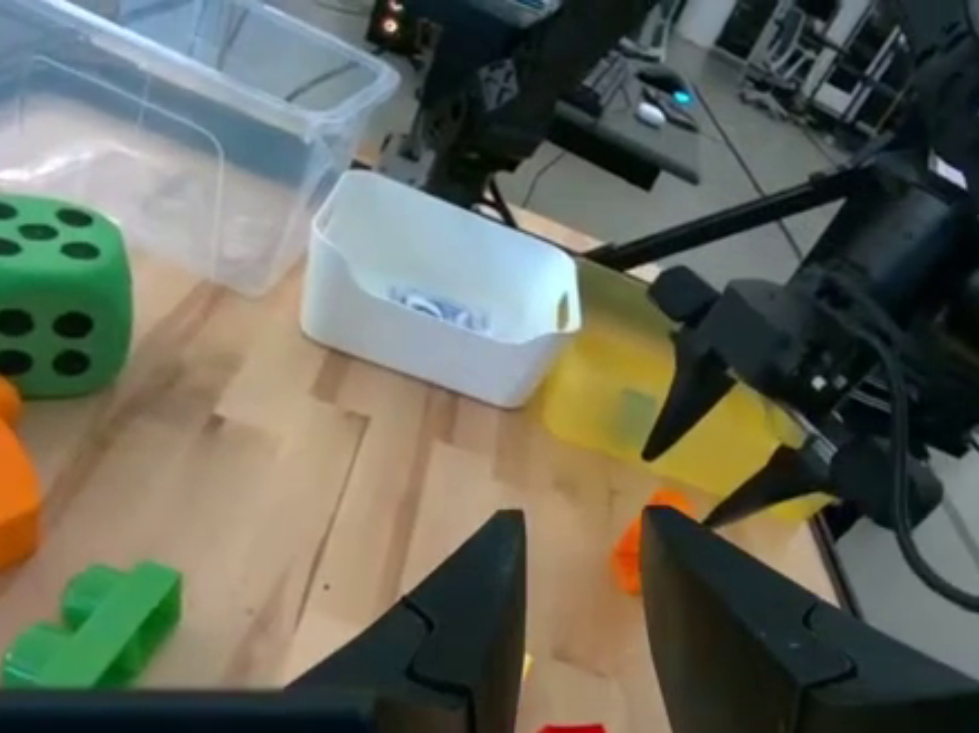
Which way must you shift to be aligned with the green die: left or right? The answer is left.
Along the approach direction, how far must the gripper still advance to reach the green die? Estimated 9.5 inches.
